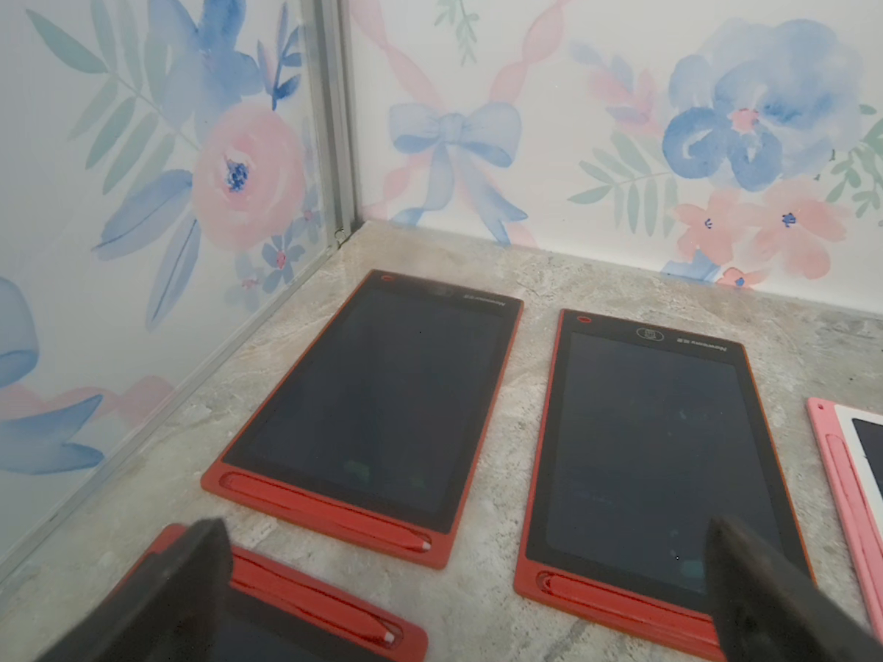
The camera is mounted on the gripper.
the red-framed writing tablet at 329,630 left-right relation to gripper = Left.
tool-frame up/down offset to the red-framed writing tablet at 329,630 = Down: 14.4 centimeters.
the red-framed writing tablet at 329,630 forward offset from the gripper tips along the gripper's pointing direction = 6.1 centimeters.
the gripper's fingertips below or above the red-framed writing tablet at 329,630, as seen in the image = Above.
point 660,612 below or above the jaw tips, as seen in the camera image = Below.
